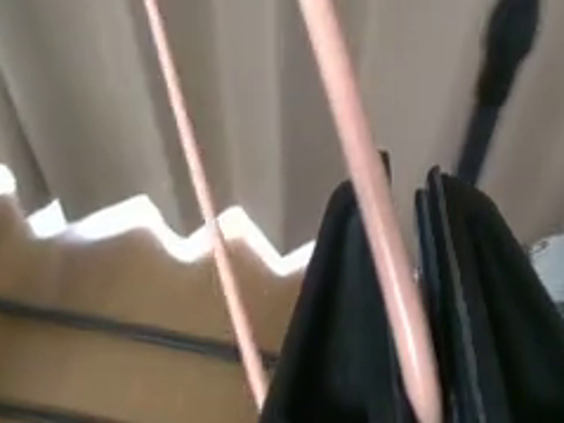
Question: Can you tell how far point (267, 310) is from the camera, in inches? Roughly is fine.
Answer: 48 in from the camera.

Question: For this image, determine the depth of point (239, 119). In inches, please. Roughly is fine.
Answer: The camera is 38 in from point (239, 119).

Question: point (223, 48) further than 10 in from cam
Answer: Yes.

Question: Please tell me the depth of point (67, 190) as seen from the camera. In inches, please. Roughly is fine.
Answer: Roughly 46 in.

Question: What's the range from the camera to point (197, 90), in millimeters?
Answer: 939 mm, roughly.

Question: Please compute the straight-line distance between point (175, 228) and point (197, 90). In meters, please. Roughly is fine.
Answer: It's about 0.31 m.

